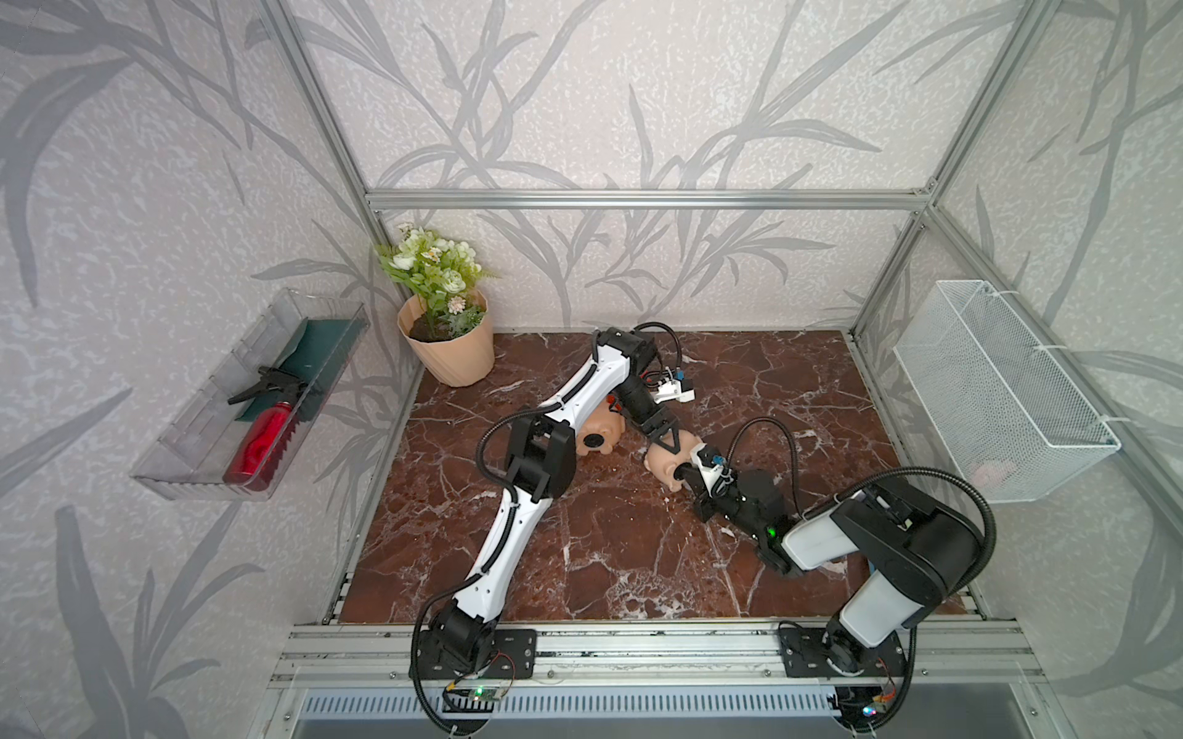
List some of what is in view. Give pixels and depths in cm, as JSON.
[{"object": "terracotta pot with flowers", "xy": [448, 326], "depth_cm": 100.1}, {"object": "green cloth in tray", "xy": [311, 368], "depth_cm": 72.5}]
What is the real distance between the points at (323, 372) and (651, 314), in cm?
78.1
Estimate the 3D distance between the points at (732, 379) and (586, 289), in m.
0.43
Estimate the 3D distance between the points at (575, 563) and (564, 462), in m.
0.32
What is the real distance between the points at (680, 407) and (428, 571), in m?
0.62
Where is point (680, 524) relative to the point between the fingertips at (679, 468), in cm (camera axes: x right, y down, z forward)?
0.2, 11.0, -0.3
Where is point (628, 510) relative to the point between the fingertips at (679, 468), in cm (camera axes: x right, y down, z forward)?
-10.0, 8.9, 1.9
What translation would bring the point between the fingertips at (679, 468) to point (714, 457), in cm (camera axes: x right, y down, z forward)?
4.4, -4.6, -12.6
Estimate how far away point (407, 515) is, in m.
0.91
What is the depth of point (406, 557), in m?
0.86
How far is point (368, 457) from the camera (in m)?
1.01
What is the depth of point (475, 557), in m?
0.86
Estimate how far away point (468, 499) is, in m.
0.92
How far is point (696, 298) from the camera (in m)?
1.20
